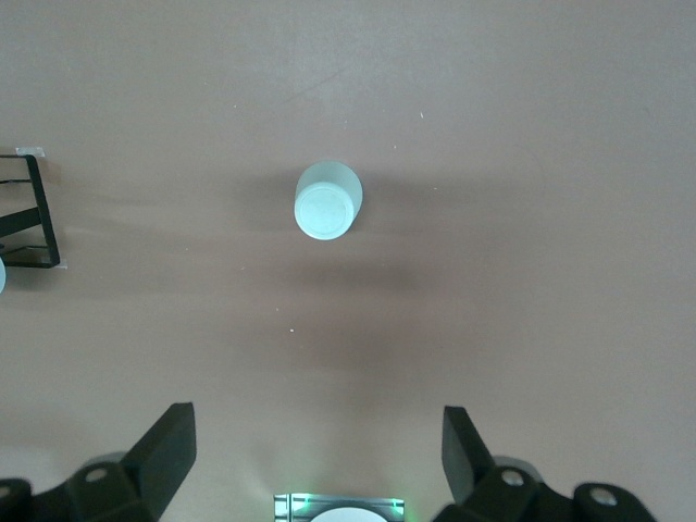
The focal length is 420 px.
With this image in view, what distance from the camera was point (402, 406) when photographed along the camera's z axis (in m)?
0.575

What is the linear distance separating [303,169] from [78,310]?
34.5 centimetres

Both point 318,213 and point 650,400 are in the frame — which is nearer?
point 318,213

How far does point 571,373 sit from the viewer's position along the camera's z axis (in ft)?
1.811

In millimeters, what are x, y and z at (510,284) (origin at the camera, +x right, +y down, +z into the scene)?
(194, 26, 509)

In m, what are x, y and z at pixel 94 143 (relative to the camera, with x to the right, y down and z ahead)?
(-0.283, -0.132, 0.461)

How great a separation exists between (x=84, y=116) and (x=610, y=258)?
0.617 m

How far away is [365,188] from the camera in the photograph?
0.472 meters

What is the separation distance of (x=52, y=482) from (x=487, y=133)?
789 mm

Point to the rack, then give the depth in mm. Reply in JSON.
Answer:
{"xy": [27, 218], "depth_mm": 459}

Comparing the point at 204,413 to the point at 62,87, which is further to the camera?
the point at 204,413

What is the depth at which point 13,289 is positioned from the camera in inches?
20.65

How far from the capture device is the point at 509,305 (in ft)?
1.701

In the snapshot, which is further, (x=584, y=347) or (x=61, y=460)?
(x=61, y=460)

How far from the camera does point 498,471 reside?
10.8 cm

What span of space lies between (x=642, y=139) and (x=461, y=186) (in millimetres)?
196

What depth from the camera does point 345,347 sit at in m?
0.545

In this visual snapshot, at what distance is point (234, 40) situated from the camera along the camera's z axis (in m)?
0.422
